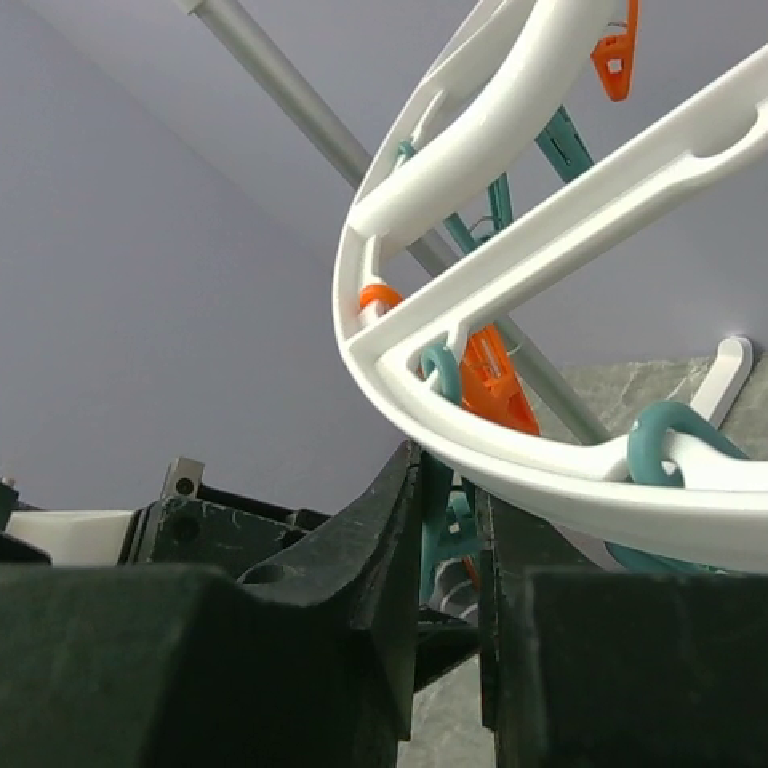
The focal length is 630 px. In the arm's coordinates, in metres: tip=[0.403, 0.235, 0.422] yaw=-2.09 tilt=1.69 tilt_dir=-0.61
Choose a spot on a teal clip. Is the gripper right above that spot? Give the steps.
Teal clip: at (450, 527)
Where the gripper would land: (452, 458)
Offset right in the image ≈ 0.000 m
Offset up in the image ≈ -0.020 m
Image right, in the arm's axes = (cos(yaw), sin(yaw)) = (cos(-2.09), sin(-2.09)) = (-0.496, -0.868)
Image up, in the arm's axes = (-sin(yaw), cos(yaw)) = (0.868, -0.496)
Move = offset right × image right + offset up × image up = 0.000 × (-0.496, -0.868) + (-0.020) × (0.868, -0.496) = (-0.017, 0.010) m
Target = tip + move = (0.403, 0.235) + (-0.017, 0.010) = (0.386, 0.245) m
Distance to move = √((-0.017)² + 0.010²) = 0.01972 m
Lined up (within 0.02 m)? 0.01972 < 0.02, so yes
